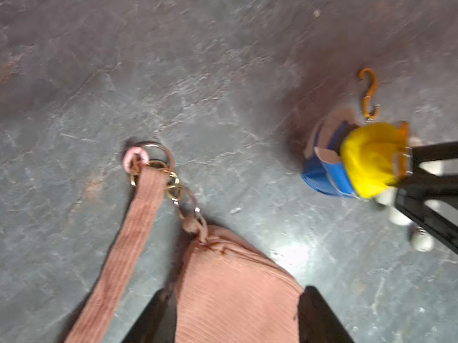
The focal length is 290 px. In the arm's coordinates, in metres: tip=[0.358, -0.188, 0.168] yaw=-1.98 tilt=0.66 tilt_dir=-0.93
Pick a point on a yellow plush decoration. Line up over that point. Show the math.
Yellow plush decoration: pixel (374, 145)
Spot straight below the gripper: (169, 220)
Offset right in the picture: about 0.135 m
Offset up in the picture: about 0.055 m
Picture right, in the arm's axes = (cos(yaw), sin(yaw)) = (cos(-1.98), sin(-1.98)) = (-0.398, -0.917)
Picture up, in the arm's axes = (-sin(yaw), cos(yaw)) = (0.917, -0.398)
Move = offset right * picture right + offset up * picture up = 0.135 * (-0.398, -0.917) + 0.055 * (0.917, -0.398) = (-0.003, -0.146) m
Goal = tip + move = (0.358, -0.188) + (-0.003, -0.146) = (0.355, -0.334) m
Distance to move = sqrt((-0.003)^2 + (-0.146)^2) = 0.146 m
Lined up before the move (within 0.02 m)? 0.146 >= 0.02, so no
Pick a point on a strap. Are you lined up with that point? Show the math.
Strap: pixel (84, 336)
Spot straight below the gripper: (169, 220)
Offset right in the picture: about -0.061 m
Offset up in the picture: about -0.073 m
Picture right, in the arm's axes = (cos(yaw), sin(yaw)) = (cos(-1.98), sin(-1.98)) = (-0.398, -0.917)
Picture up, in the arm's axes = (-sin(yaw), cos(yaw)) = (0.917, -0.398)
Move = offset right * picture right + offset up * picture up = -0.061 * (-0.398, -0.917) + (-0.073) * (0.917, -0.398) = (-0.043, 0.085) m
Goal = tip + move = (0.358, -0.188) + (-0.043, 0.085) = (0.315, -0.103) m
Distance to move = sqrt((-0.043)^2 + 0.085^2) = 0.095 m
Lined up (within 0.02 m)? 0.095 >= 0.02, so no
